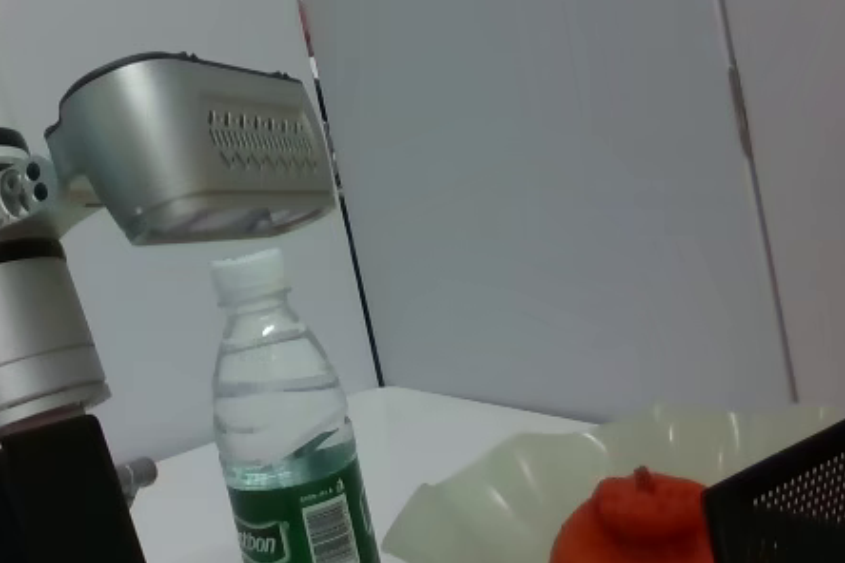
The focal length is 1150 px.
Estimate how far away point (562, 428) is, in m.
0.756
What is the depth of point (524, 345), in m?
0.806
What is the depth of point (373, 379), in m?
0.979
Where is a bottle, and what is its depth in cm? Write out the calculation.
Pixel: (288, 447)
Opposite edges: (225, 474), (354, 447)
Apparent size = sqrt((354 - 225)^2 + (474 - 447)^2) = 132 px
True size ≈ 5.7 cm
Distance from the camera = focal length * true size / apparent size = 1150 * 5.7 / 132 = 49.7 cm
